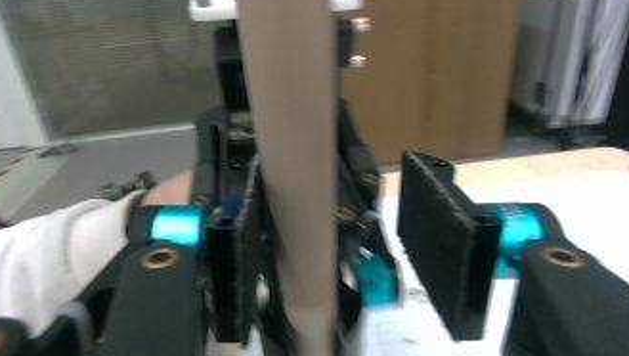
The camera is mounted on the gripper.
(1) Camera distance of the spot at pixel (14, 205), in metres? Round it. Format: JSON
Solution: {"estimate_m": 1.97}
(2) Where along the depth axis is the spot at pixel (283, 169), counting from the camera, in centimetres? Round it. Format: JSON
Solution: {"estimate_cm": 9}
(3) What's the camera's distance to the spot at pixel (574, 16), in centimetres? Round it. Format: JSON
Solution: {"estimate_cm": 171}
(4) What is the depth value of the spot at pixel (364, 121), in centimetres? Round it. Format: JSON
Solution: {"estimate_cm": 177}
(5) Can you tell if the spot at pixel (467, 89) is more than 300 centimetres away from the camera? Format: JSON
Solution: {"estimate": false}
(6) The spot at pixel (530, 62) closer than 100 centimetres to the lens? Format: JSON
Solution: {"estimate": false}
